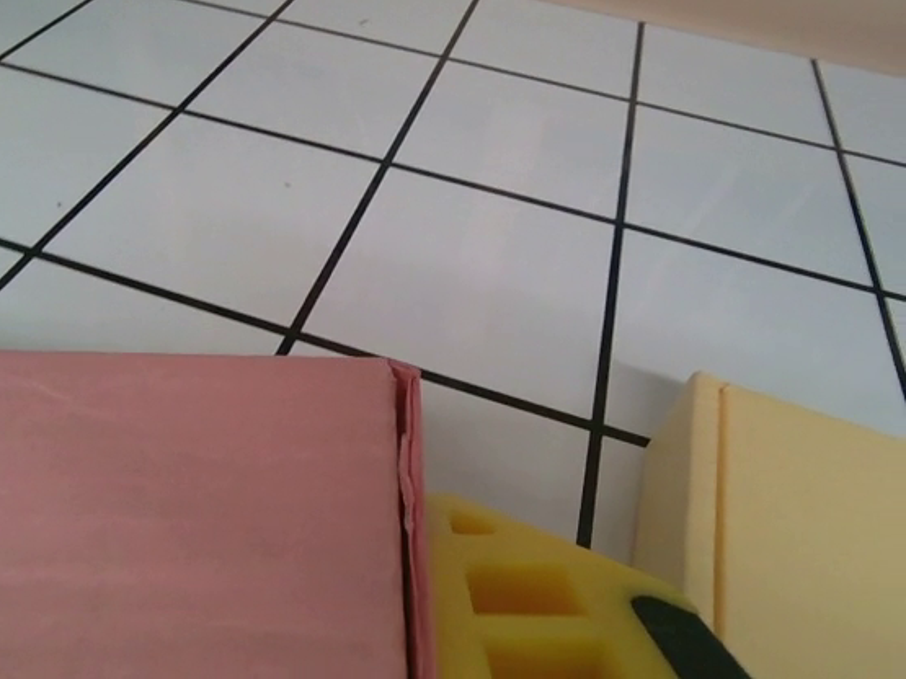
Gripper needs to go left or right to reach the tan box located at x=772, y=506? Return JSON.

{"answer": "right"}

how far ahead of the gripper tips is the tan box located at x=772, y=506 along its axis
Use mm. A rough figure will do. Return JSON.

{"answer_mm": 35}

